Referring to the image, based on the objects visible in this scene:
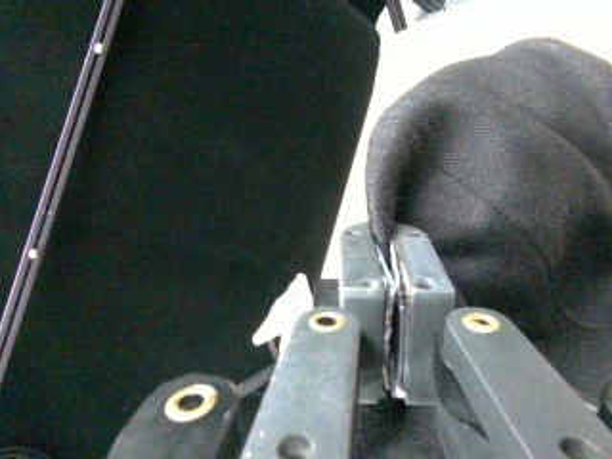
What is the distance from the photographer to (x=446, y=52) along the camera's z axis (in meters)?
0.60

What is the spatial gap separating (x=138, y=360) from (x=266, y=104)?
0.88m

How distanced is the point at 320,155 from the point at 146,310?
30.22 inches

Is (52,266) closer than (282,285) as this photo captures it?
Yes

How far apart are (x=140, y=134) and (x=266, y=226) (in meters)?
0.48

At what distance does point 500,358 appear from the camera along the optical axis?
2.43 inches

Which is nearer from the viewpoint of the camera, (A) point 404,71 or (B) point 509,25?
(B) point 509,25

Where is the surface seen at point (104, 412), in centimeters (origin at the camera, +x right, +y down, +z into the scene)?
(-57.5, 52.4, 124.2)

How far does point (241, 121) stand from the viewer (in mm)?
1336

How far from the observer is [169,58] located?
119.0 centimetres

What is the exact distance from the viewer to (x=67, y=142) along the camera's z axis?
42.30 inches

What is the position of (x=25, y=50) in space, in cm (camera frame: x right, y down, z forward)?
(-63.8, -41.0, 100.8)

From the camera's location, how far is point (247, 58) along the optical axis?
131.5 cm

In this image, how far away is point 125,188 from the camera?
3.868 feet

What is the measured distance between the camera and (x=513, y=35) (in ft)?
1.65

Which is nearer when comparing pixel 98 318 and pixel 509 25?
pixel 509 25

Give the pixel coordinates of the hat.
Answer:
(551,192)

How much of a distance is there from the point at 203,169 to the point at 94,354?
603 millimetres
